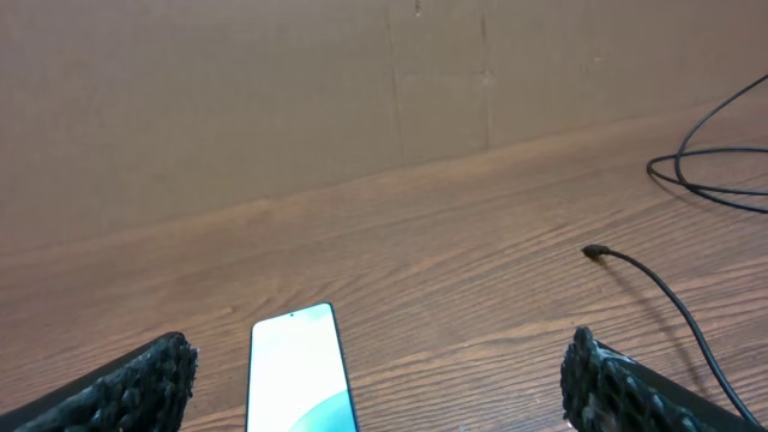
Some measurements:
(1) fingers to the phone how far
Report lengths in mm.
Solution: 217
